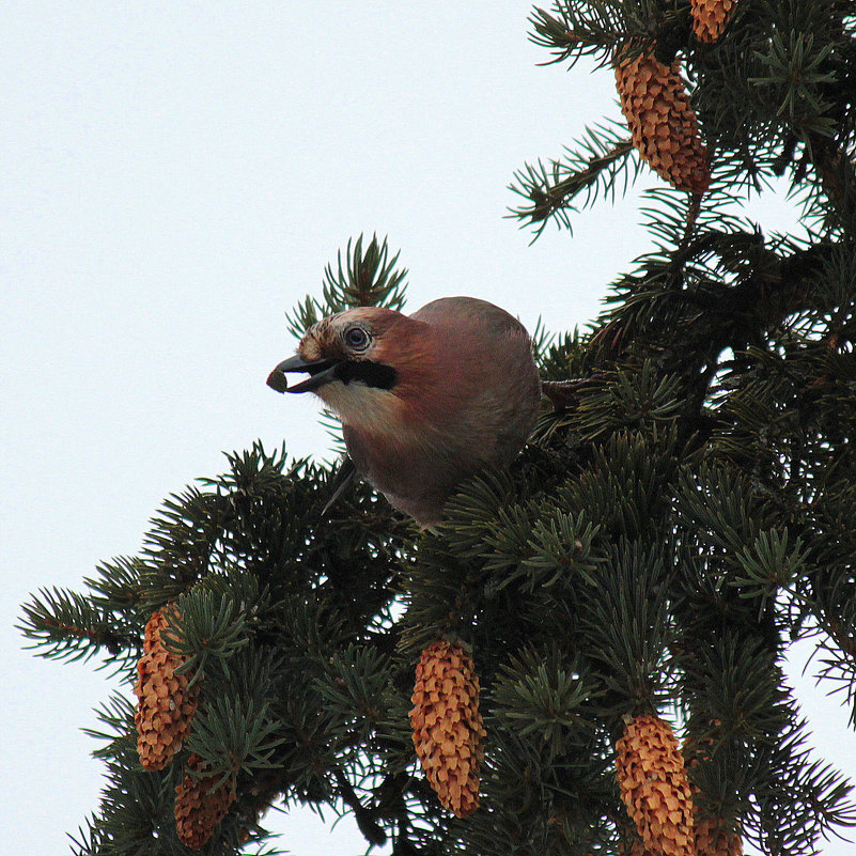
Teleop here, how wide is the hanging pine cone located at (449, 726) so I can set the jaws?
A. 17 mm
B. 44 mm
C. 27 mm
C. 27 mm

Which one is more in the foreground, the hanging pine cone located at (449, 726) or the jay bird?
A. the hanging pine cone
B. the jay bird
A. the hanging pine cone

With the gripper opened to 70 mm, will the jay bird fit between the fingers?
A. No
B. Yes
A. No

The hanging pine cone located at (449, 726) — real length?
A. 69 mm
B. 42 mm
A. 69 mm

